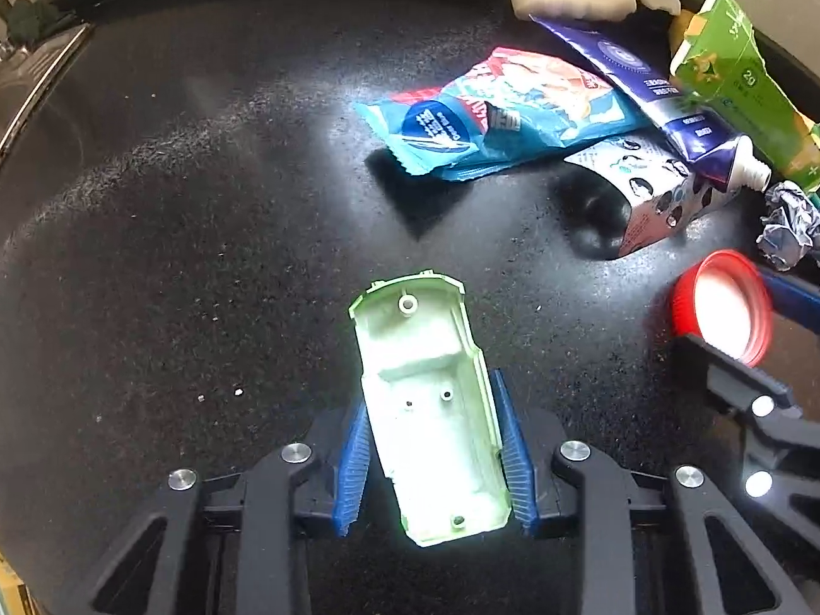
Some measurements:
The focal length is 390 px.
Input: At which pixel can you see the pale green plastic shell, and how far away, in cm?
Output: x=429, y=415, 10.6 cm
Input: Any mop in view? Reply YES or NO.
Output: NO.
